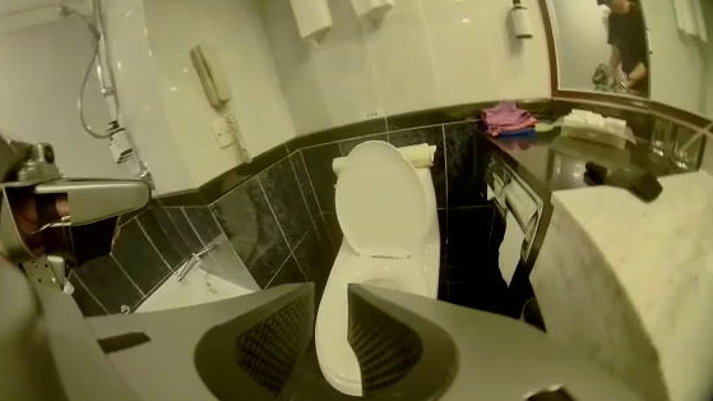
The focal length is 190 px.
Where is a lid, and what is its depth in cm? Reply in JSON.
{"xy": [380, 204], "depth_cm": 71.1}
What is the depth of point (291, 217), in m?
0.910
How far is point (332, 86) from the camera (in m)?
0.791
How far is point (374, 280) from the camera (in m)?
0.687
